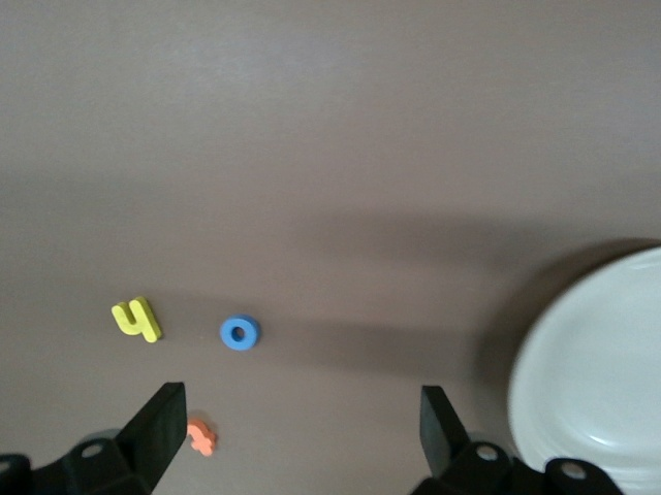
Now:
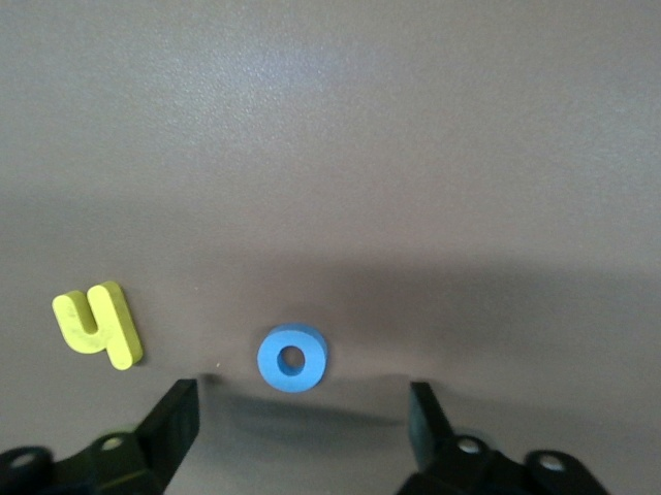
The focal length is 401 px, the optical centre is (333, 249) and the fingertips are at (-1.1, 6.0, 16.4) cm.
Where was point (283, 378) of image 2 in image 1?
[235, 343]
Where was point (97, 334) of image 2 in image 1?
[136, 325]
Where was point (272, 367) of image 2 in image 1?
[228, 338]
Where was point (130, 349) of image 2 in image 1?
[154, 331]
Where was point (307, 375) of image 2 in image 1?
[247, 341]
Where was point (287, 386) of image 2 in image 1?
[238, 347]
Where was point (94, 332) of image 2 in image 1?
[134, 324]
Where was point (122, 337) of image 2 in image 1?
[149, 326]
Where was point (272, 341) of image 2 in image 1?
[227, 325]
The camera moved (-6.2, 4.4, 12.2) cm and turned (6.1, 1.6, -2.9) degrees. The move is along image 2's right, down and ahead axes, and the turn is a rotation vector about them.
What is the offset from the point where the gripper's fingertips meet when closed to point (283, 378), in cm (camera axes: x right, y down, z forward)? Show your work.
Match in image 1: (235, 343)
Lens distortion: small
With the camera's turn undone = (235, 343) rotated by (-6.1, -1.6, 2.9) degrees = (214, 385)
Shift in x = 214 − 283 = -69 px
Pixels from centre = 214 − 333 = -119 px
Depth = (focal length × move right − pixels from centre × move ahead) ÷ shift = (401 × (-6.2) − (-119) × 12.2) ÷ (-69) = (-2486.2 − (-1451.8)) ÷ (-69) = -1034.4 ÷ (-69) = 15.0 cm
Right of the camera = (x − centre x) × depth ÷ focal length = (283 − 333) × 15.0 ÷ 401 = -1.9 cm
Down from the camera = (y − centre y) × depth ÷ focal length = (378 − 249) × 15.0 ÷ 401 = 4.8 cm
Offset = (right, down, depth) − fingertips = (-1.9, 4.8, 15.0) − (-1.1, 6.0, 16.4) = (-0.8, -1.2, -1.4) cm
If I closed now, would that point be between the fingertips? maybe
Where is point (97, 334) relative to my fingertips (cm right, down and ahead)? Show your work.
Match in image 1: (136, 325)
Lens distortion: small
With the camera's turn undone = (136, 325) rotated by (-6.1, -1.6, 2.9) degrees = (112, 361)
Shift in y = 361 − 334 = 27 px
Pixels from centre = 361 − 249 = 112 px
Depth = (focal length × move down − pixels from centre × move ahead) ÷ shift = (401 × 4.4 − 112 × 12.2) ÷ 27 = (1764.4 − 1366.4) ÷ 27 = 398 ÷ 27 = 14.7 cm
Right of the camera = (x − centre x) × depth ÷ focal length = (97 − 333) × 14.7 ÷ 401 = -8.7 cm
Down from the camera = (y − centre y) × depth ÷ focal length = (334 − 249) × 14.7 ÷ 401 = 3.1 cm
Offset = (right, down, depth) − fingertips = (-8.7, 3.1, 14.7) − (-1.1, 6.0, 16.4) = (-7.6, -2.9, -1.7) cm
If I closed now, would that point be between the fingertips? no
